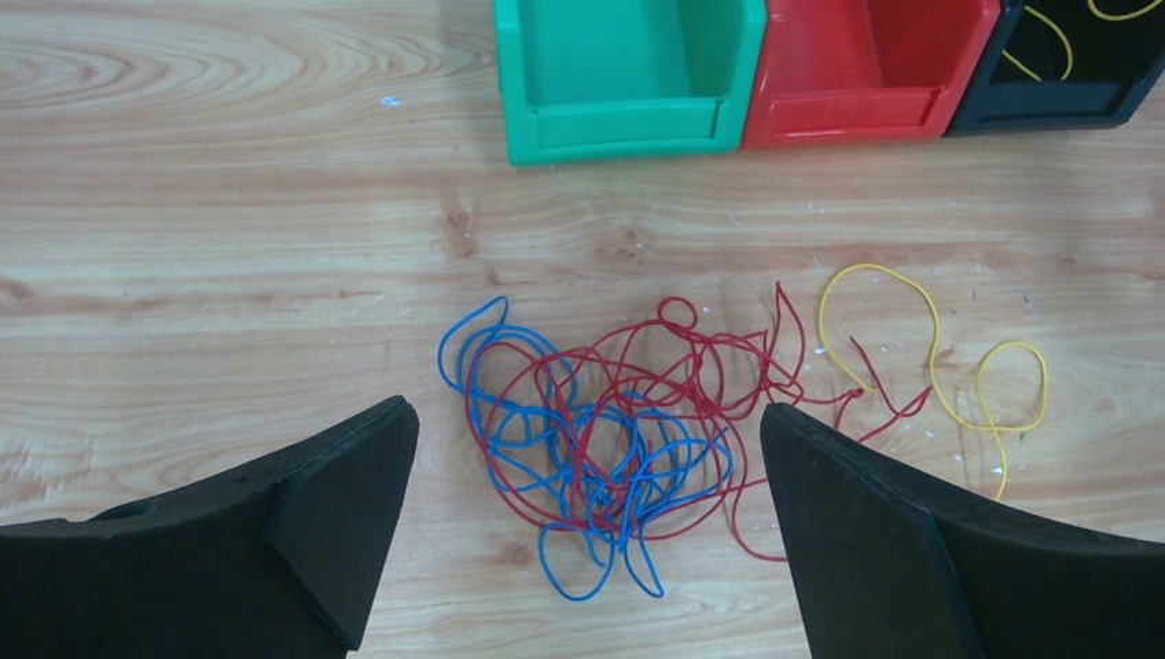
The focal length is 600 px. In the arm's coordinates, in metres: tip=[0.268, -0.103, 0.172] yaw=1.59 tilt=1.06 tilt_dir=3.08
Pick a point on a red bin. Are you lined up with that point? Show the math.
Red bin: at (867, 61)
Spot straight below the gripper: (551, 426)
Offset right in the picture ≈ 0.184 m
Offset up in the picture ≈ 0.223 m
Picture right, in the arm's axes = (cos(yaw), sin(yaw)) = (cos(1.59), sin(1.59)) = (-0.019, 1.000)
Picture up, in the arm's axes = (-sin(yaw), cos(yaw)) = (-1.000, -0.019)
Move = offset right · picture right + offset up · picture up = 0.184 · (-0.019, 1.000) + 0.223 · (-1.000, -0.019) = (-0.226, 0.180) m
Target = tip + move = (0.268, -0.103) + (-0.226, 0.180) = (0.042, 0.077) m
Length of the move = √((-0.226)² + 0.180²) = 0.289 m
Lined up (within 0.02 m)? 0.289 ≥ 0.02, so no
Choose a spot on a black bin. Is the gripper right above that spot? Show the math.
Black bin: at (1013, 102)
Spot straight below the gripper: (551, 426)
Offset right in the picture ≈ 0.247 m
Offset up in the picture ≈ 0.180 m
Picture right, in the arm's axes = (cos(yaw), sin(yaw)) = (cos(1.59), sin(1.59)) = (-0.019, 1.000)
Picture up, in the arm's axes = (-sin(yaw), cos(yaw)) = (-1.000, -0.019)
Move = offset right · picture right + offset up · picture up = 0.247 · (-0.019, 1.000) + 0.180 · (-1.000, -0.019) = (-0.185, 0.244) m
Target = tip + move = (0.268, -0.103) + (-0.185, 0.244) = (0.083, 0.141) m
Length of the move = √((-0.185)² + 0.244²) = 0.306 m
Lined up (within 0.02 m)? 0.306 ≥ 0.02, so no
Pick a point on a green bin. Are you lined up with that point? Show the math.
Green bin: at (624, 72)
Spot straight below the gripper: (551, 426)
Offset right in the picture ≈ 0.035 m
Offset up in the picture ≈ 0.199 m
Picture right, in the arm's axes = (cos(yaw), sin(yaw)) = (cos(1.59), sin(1.59)) = (-0.019, 1.000)
Picture up, in the arm's axes = (-sin(yaw), cos(yaw)) = (-1.000, -0.019)
Move = offset right · picture right + offset up · picture up = 0.035 · (-0.019, 1.000) + 0.199 · (-1.000, -0.019) = (-0.200, 0.031) m
Target = tip + move = (0.268, -0.103) + (-0.200, 0.031) = (0.068, -0.072) m
Length of the move = √((-0.200)² + 0.031²) = 0.202 m
Lined up (within 0.02 m)? 0.202 ≥ 0.02, so no
